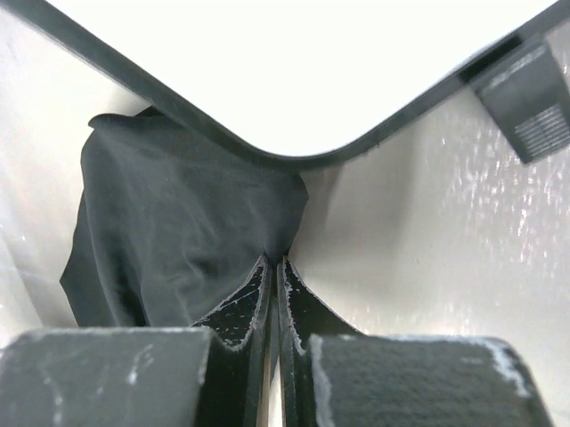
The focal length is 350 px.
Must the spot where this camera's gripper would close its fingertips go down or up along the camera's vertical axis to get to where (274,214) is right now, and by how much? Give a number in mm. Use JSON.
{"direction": "up", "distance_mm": 21}

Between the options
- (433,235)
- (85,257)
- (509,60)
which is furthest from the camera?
(85,257)

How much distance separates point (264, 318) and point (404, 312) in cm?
8.0

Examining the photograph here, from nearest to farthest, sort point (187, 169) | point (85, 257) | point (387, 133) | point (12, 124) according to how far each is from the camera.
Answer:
point (387, 133)
point (187, 169)
point (12, 124)
point (85, 257)

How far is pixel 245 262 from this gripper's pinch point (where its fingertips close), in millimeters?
16

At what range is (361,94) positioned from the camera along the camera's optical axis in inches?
3.11

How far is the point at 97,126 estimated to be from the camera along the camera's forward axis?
0.499ft

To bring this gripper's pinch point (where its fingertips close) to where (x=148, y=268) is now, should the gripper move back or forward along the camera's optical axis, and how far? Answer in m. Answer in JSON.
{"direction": "forward", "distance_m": 0.033}

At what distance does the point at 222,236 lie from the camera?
15.3 centimetres

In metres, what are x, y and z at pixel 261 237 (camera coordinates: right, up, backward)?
(-0.010, -0.009, -0.145)

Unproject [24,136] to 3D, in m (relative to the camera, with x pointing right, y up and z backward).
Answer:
(-0.135, 0.041, -0.178)

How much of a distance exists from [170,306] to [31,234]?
0.341ft

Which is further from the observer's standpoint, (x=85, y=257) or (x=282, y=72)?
(x=85, y=257)

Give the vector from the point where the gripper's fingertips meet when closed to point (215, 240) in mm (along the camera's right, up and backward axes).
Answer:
(-27, 9, -6)

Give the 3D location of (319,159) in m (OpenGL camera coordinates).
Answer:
(0.009, 0.015, -0.090)

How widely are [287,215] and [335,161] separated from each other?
0.166 ft

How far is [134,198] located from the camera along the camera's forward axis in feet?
0.550

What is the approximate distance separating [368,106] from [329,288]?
8.9 centimetres

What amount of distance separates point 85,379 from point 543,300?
14.0 centimetres

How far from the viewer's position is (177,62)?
0.069 metres

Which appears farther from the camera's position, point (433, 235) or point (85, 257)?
point (85, 257)

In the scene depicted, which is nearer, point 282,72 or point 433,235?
point 282,72

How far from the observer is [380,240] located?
0.132m

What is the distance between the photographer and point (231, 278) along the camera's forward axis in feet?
0.538

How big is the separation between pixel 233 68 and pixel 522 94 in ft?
0.188

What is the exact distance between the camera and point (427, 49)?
0.237 feet

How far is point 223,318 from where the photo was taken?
0.083m
